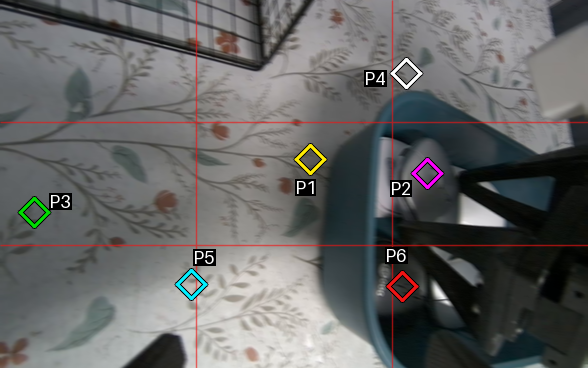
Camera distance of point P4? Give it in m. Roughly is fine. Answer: 0.27
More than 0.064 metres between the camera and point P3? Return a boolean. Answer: true
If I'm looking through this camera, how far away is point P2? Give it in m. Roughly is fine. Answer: 0.19
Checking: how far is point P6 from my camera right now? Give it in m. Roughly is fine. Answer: 0.18
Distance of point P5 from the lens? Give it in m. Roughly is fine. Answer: 0.15
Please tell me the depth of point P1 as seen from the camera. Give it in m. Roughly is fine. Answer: 0.20
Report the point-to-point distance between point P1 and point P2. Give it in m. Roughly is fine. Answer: 0.09
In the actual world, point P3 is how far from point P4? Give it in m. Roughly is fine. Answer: 0.30
